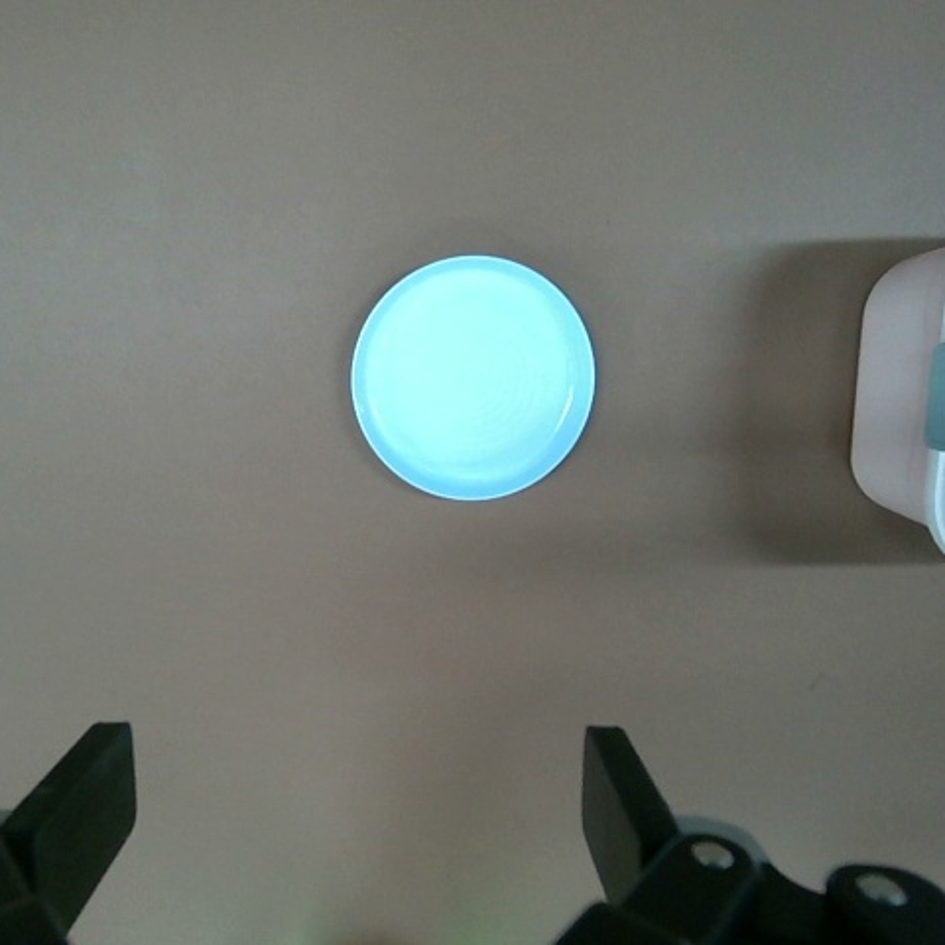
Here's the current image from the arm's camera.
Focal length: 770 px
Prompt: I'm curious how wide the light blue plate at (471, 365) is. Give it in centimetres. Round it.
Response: 19 cm.

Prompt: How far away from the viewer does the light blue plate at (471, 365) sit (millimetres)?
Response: 594 mm.

